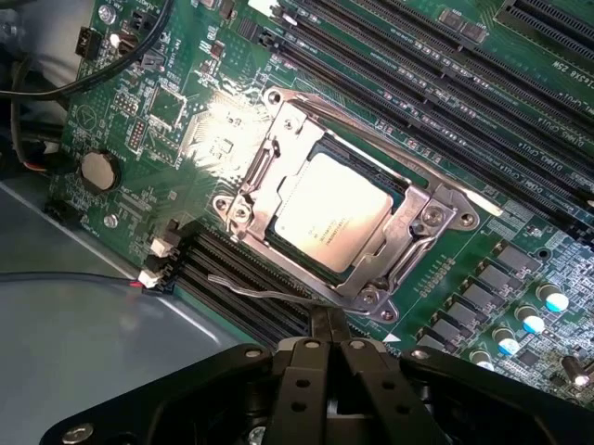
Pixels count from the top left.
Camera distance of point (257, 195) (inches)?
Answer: Roughly 6.5 inches
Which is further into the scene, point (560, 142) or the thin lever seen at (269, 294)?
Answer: The thin lever seen at (269, 294)
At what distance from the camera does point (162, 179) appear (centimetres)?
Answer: Roughly 18.3 centimetres
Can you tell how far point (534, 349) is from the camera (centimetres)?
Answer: Roughly 15.5 centimetres
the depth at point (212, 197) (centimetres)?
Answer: Roughly 17.8 centimetres
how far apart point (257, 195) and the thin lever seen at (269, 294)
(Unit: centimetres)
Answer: Roughly 5.1 centimetres
